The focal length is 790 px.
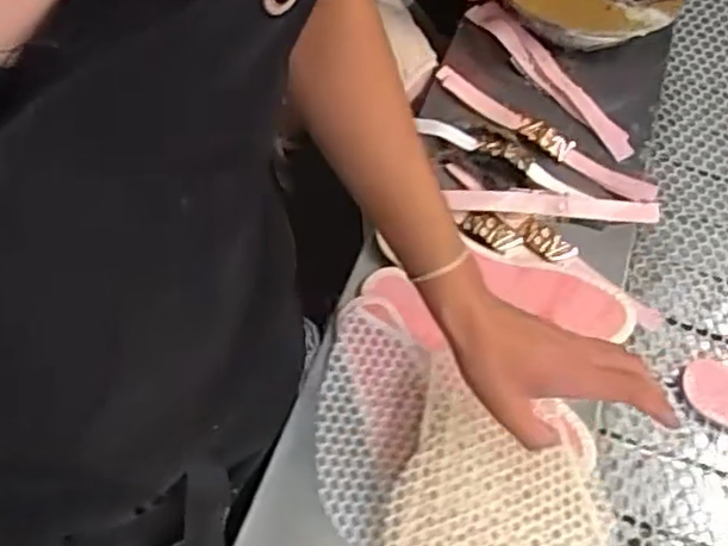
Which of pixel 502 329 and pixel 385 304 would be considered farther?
pixel 385 304

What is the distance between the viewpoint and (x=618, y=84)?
88.2cm

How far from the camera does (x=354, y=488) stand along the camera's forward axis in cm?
64.7

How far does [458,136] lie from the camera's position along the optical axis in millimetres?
811

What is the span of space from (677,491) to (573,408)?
116mm

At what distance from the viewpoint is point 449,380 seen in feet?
2.12

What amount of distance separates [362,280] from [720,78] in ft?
1.74

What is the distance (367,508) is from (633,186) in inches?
16.59

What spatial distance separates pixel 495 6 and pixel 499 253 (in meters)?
0.32

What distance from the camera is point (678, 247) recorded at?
0.81 m

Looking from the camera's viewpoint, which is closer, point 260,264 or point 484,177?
point 260,264

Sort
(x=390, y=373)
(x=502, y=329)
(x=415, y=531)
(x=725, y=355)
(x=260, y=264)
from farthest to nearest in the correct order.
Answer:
(x=725, y=355), (x=390, y=373), (x=415, y=531), (x=502, y=329), (x=260, y=264)

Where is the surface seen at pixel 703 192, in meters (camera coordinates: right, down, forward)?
(0.372, -0.088, 0.839)

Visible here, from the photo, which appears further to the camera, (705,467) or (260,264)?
(705,467)

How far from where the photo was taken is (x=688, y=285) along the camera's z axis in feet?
2.58

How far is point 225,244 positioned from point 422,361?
33.3 cm

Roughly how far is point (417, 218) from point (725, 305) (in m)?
0.43

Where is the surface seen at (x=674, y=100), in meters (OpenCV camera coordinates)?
(0.368, -0.203, 0.896)

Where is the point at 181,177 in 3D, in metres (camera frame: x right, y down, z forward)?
(-0.071, -0.039, 0.314)

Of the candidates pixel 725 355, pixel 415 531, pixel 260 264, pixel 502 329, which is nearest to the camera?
pixel 260 264

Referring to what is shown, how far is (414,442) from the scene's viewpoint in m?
0.66

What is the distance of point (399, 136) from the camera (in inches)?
20.03

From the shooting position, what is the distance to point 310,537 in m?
0.63
